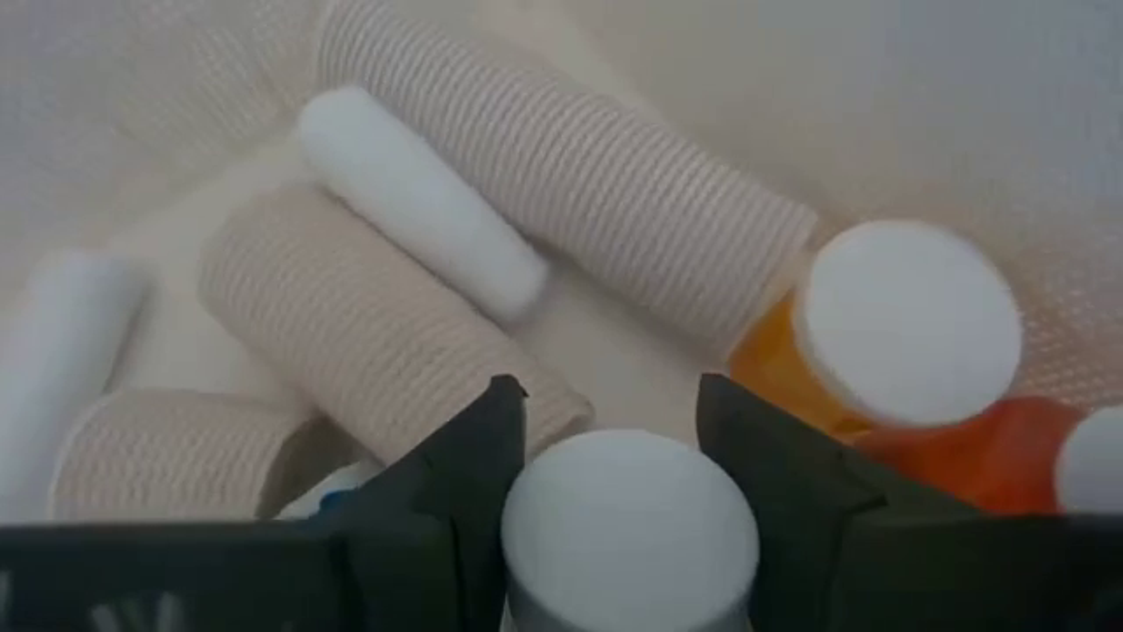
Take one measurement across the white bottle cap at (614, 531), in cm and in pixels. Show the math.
Physical size ≈ 3.2 cm
Opposite edges: (502, 531), (757, 531)
Size in the image = 757 - 502 = 255 px
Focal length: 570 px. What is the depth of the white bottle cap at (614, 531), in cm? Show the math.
Depth = focal length · physical size / size in the image = 570 · 3.2 / 255 = 7.2 cm
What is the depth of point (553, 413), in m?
0.141
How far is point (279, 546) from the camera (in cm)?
3.5
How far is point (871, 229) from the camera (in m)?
0.126
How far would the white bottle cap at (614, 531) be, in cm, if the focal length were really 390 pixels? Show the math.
Depth = focal length · physical size / size in the image = 390 · 3.2 / 255 = 4.9 cm
